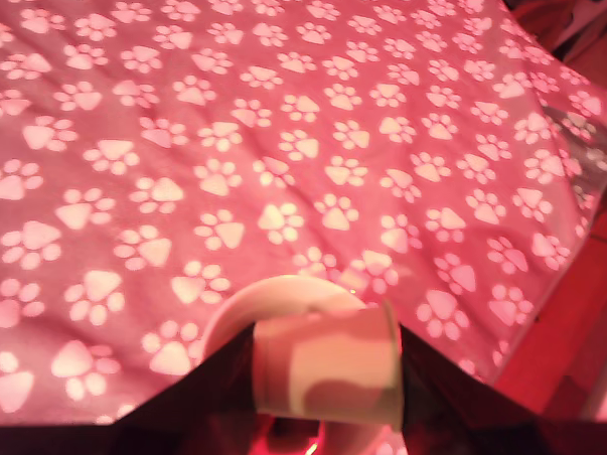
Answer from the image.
Q: For this image, is the camera closer to pixel column 505, row 154 or not, when compared with the capsule at pixel column 326, row 362?
A: No
Q: For this image, is the camera closer to pixel column 173, row 64 or not, when compared with pixel column 121, row 329?
A: No
Q: For this image, is the camera closer to pixel column 499, row 405 or not, when compared with pixel column 264, row 25?
A: Yes
Q: For this image, is the camera closer to pixel column 16, row 272 or not, when compared with pixel column 592, row 163?
A: Yes
Q: Estimate, in the real 3D scene, the distance from the capsule at pixel column 326, row 362 to pixel column 264, row 25. Use centimeters.
A: 39.9
Q: What's the as-the-crow-flies distance from pixel column 499, row 405 to pixel column 121, row 329, in centimeters?
A: 22.1
